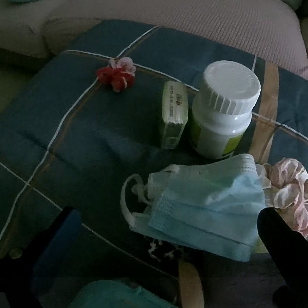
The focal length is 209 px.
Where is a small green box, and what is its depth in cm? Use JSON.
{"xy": [174, 113], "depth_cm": 17.9}
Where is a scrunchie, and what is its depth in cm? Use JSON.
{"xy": [291, 187], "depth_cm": 14.9}
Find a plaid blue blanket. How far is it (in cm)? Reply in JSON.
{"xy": [60, 133], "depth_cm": 22.2}
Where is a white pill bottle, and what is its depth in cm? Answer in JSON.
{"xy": [223, 109], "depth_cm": 15.5}
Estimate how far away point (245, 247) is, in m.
0.117
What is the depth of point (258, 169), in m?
0.162
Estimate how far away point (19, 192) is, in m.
0.186
